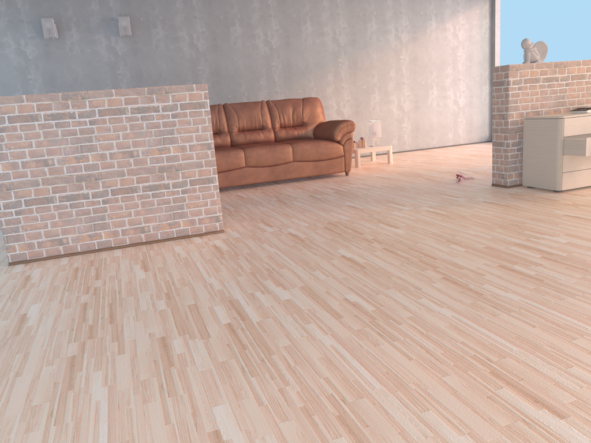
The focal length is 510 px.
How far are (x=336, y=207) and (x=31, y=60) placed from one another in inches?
178

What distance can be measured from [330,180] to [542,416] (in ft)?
15.2

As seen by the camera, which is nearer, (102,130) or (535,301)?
(535,301)

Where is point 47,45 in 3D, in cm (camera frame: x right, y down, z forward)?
(-307, -218, 634)

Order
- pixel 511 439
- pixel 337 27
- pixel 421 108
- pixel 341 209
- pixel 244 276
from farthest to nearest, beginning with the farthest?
pixel 421 108 > pixel 337 27 > pixel 341 209 > pixel 244 276 > pixel 511 439

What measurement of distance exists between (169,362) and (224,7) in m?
6.18

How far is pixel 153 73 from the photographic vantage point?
6.80 metres

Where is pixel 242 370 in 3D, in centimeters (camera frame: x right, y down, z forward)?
(-18, 50, 173)

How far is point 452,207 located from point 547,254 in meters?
1.32

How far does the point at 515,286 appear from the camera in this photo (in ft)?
7.42

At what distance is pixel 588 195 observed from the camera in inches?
157

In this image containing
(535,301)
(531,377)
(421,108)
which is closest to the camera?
(531,377)

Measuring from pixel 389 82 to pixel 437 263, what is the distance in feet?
19.3

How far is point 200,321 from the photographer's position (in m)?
2.17

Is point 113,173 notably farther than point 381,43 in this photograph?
No

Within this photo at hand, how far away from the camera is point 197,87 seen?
350 centimetres

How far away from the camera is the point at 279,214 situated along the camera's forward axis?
13.9ft

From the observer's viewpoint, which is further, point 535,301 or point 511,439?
point 535,301

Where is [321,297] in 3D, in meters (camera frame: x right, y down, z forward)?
(0.12, 0.35, 2.32)

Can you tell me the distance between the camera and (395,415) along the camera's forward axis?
1414mm

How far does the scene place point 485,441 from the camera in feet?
4.20

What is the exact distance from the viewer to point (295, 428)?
1.39 metres

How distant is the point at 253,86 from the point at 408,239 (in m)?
4.78
